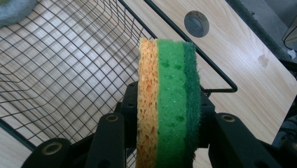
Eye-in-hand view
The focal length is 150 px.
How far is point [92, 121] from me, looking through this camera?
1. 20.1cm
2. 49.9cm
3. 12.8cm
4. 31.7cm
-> 1. 20.1cm
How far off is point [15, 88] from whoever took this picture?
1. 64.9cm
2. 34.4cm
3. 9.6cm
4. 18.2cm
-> 4. 18.2cm
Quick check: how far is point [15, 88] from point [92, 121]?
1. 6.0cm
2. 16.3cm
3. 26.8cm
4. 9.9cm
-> 4. 9.9cm
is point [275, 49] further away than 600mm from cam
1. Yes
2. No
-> 1. Yes
